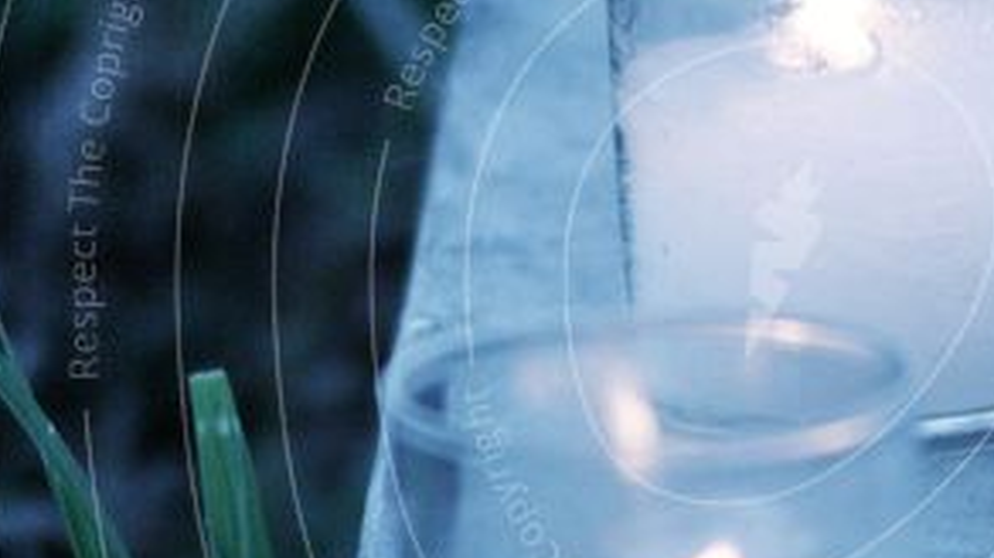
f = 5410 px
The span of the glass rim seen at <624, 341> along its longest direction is 48mm.
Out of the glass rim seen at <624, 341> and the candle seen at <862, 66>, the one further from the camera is the candle.
